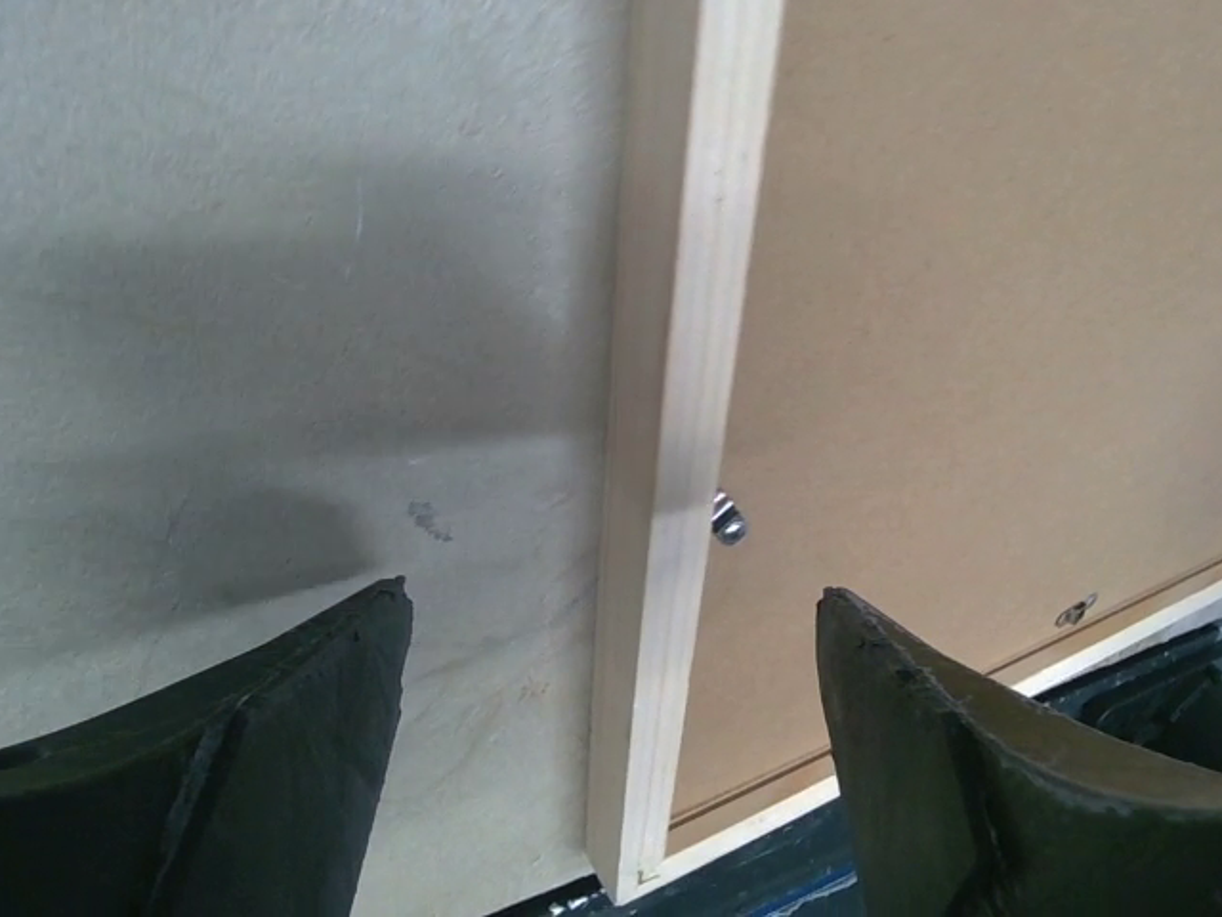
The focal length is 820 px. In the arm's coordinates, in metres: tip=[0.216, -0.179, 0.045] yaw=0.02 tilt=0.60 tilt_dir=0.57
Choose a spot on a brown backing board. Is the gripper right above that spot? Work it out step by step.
Brown backing board: pixel (1098, 195)
Where the gripper would land: (544, 514)
Error right in the picture ≈ 0.150 m
Error up in the picture ≈ 0.051 m
Picture right, in the arm's axes = (cos(yaw), sin(yaw)) = (cos(0.02), sin(0.02)) = (1.000, 0.020)
Picture up, in the arm's axes = (-sin(yaw), cos(yaw)) = (-0.020, 1.000)
Move = error right × picture right + error up × picture up = 0.150 × (1.000, 0.020) + 0.051 × (-0.020, 1.000) = (0.149, 0.054) m
New position = tip + move = (0.216, -0.179) + (0.149, 0.054) = (0.365, -0.125) m
Distance to move = √(0.149² + 0.054²) = 0.158 m
Lined up (within 0.02 m)? 0.158 ≥ 0.02, so no
